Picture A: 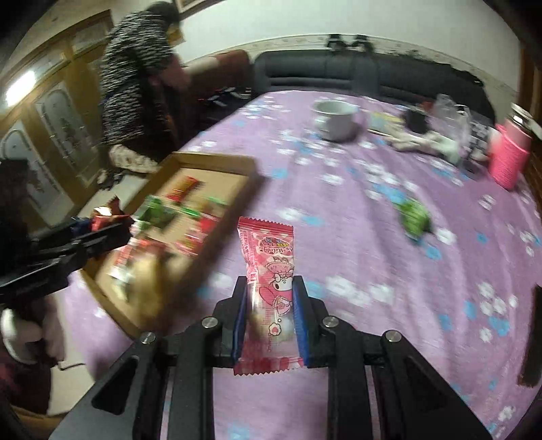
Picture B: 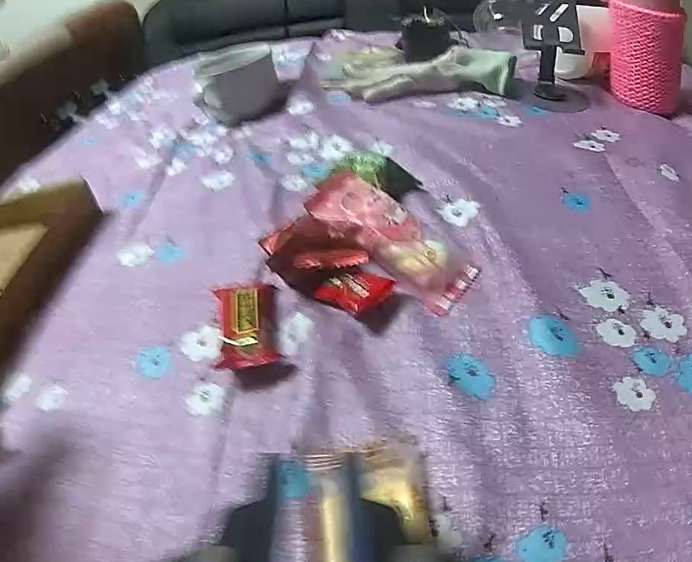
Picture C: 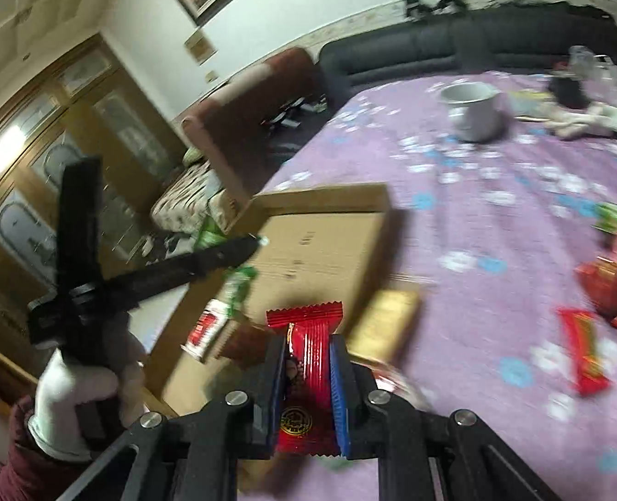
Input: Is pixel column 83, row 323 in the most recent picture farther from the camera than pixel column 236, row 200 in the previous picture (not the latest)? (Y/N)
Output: N.
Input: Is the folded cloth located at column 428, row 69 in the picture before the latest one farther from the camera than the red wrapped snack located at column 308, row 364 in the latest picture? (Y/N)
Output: Y.
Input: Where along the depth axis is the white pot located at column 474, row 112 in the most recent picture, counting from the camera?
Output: 27.5 cm.
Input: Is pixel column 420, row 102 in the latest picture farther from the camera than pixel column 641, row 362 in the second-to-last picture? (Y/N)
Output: Y.
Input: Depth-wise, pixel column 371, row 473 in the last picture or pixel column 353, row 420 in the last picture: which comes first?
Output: Pixel column 353, row 420 in the last picture.
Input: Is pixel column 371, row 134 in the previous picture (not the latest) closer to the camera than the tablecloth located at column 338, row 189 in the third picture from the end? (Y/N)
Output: N.
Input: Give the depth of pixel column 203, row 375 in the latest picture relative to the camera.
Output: 26.1 cm.
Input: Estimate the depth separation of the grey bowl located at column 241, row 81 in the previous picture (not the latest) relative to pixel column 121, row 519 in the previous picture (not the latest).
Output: 24.8 cm.
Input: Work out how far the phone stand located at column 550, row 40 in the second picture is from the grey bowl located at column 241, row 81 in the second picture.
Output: 29.8 cm.
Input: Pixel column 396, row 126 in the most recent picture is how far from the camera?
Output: 43.3 cm.
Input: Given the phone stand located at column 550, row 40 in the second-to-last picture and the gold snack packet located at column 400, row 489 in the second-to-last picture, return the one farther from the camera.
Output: The phone stand.
